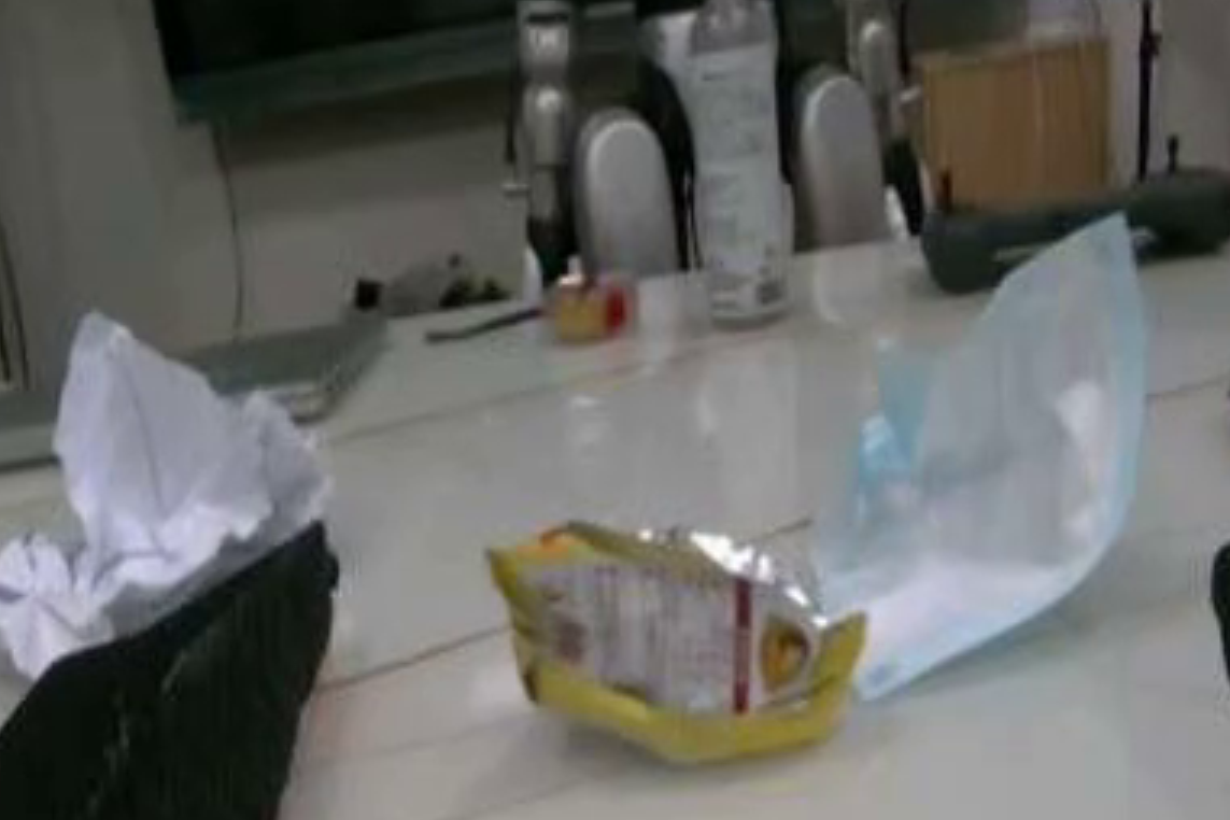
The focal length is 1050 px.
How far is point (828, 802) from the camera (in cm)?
28.3
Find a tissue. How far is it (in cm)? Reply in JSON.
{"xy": [188, 482], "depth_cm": 47.0}
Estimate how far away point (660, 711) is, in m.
0.297
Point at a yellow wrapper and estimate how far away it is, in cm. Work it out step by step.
Location: (666, 640)
Opposite edges: (516, 635), (857, 657)
Size in pixels = sqrt((857 - 516)^2 + (657 - 635)^2) = 342 px
Physical size ≈ 10.0 cm
Depth = focal length * physical size / size in pixels = 1050 * 10.0 / 342 = 30.7 cm
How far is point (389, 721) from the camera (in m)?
0.351
